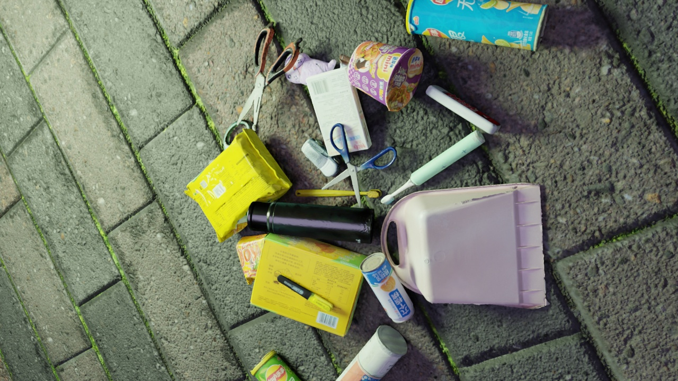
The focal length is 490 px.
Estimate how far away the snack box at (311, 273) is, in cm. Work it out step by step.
Edges: (257, 267), (357, 296)
Actual size parallel to the image plane ≈ 21.2 cm
Size in pixels = sqrt((357 - 257)^2 + (296 - 267)^2) = 104 px
Distance = focal length * actual size / size in pixels = 490 * 21.2 / 104 = 99.9 cm
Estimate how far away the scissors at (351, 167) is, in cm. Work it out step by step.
Edges: (330, 130), (395, 160)
Actual size parallel to the image plane ≈ 13.6 cm
Size in pixels = sqrt((395 - 330)^2 + (160 - 130)^2) = 72 px
Distance = focal length * actual size / size in pixels = 490 * 13.6 / 72 = 92.6 cm
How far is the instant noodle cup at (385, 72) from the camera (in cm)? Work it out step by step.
Edges: (347, 71), (422, 71)
Actual size parallel to the image plane ≈ 13.1 cm
Size in pixels = 422 - 347 = 75 px
Distance = focal length * actual size / size in pixels = 490 * 13.1 / 75 = 85.6 cm
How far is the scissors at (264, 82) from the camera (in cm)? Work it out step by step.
Edges: (300, 38), (255, 131)
Actual size parallel to the image plane ≈ 20.6 cm
Size in pixels = sqrt((300 - 255)^2 + (131 - 38)^2) = 103 px
Distance = focal length * actual size / size in pixels = 490 * 20.6 / 103 = 98.0 cm
